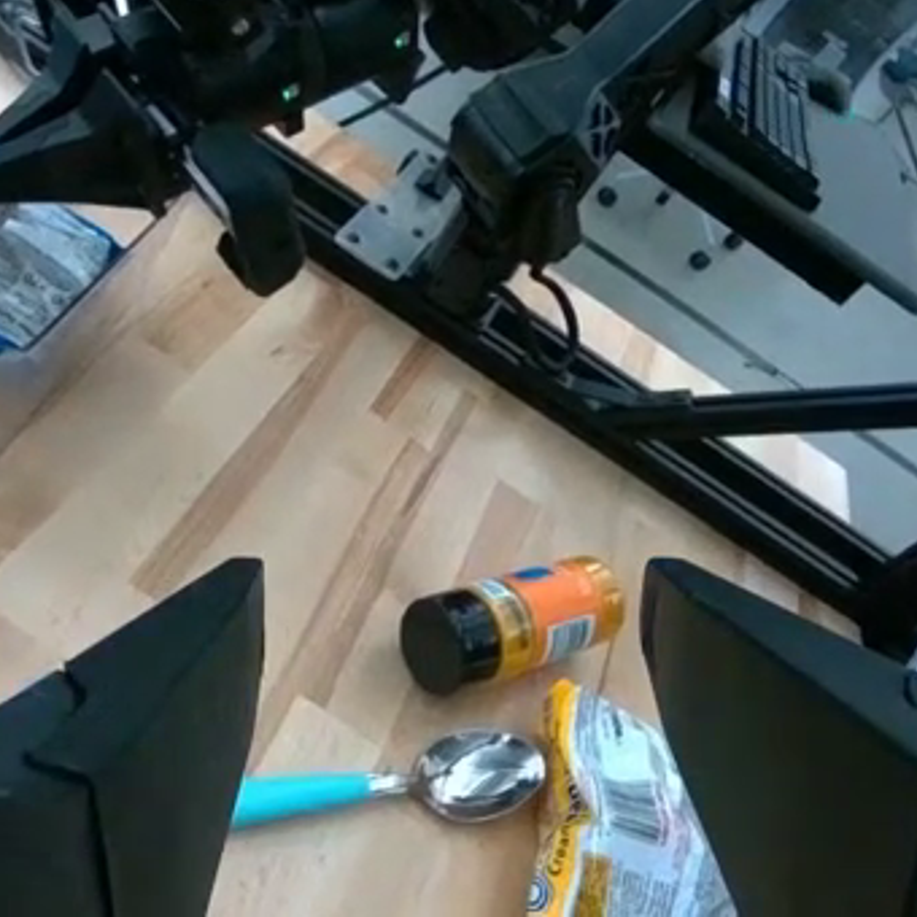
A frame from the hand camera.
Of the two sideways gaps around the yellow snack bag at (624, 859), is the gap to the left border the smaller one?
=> no
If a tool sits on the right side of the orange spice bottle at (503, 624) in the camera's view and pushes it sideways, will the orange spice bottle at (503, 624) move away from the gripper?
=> no
